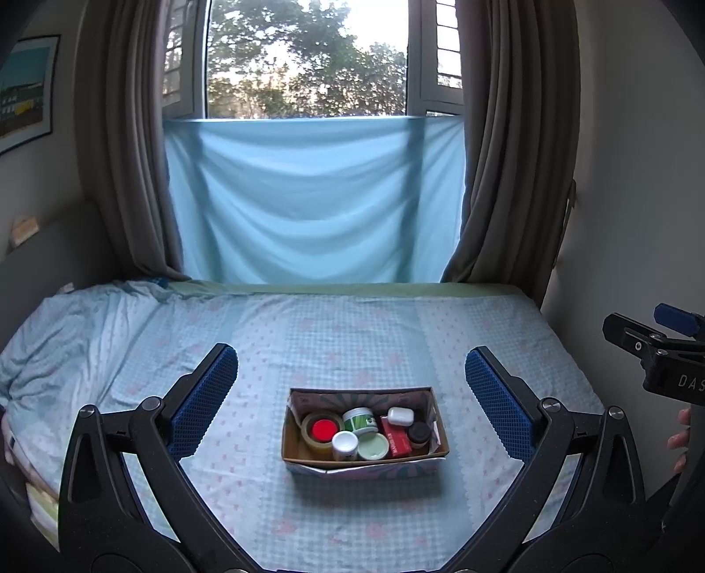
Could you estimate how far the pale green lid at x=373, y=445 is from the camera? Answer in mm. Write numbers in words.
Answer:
Four hundred eighty-three millimetres.
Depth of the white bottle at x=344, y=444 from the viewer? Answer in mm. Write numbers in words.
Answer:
Four hundred twenty-eight millimetres.
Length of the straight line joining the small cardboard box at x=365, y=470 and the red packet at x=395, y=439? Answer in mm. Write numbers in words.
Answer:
One hundred seven millimetres.
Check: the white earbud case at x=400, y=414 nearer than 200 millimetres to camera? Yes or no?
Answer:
No.
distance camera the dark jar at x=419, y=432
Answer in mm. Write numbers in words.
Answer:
Four hundred ninety-eight millimetres.
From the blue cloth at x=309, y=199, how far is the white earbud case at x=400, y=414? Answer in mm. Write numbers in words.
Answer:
Eight hundred seventy-two millimetres.
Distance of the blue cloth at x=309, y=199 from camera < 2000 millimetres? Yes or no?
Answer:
Yes.
